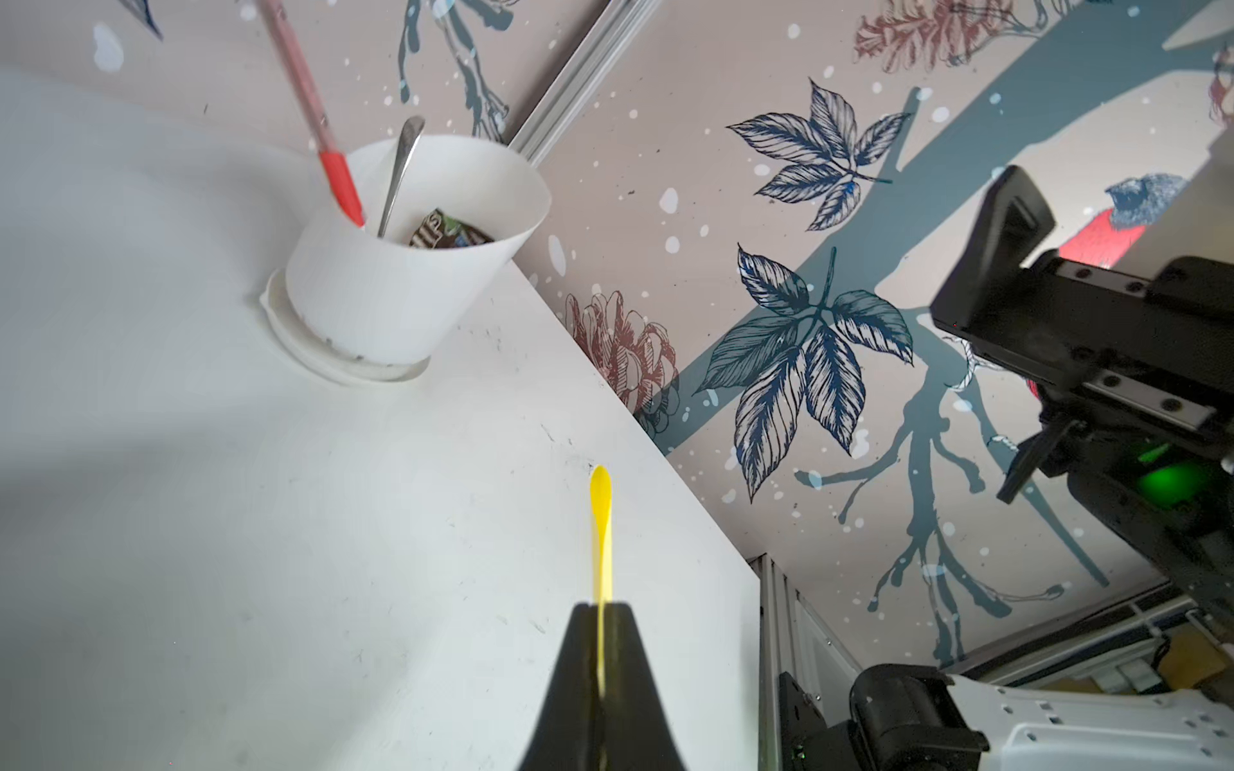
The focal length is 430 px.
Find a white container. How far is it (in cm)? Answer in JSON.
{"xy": [383, 295], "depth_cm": 26.7}
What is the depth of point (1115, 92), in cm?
49.2
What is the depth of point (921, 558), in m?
0.65
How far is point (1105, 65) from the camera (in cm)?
49.0
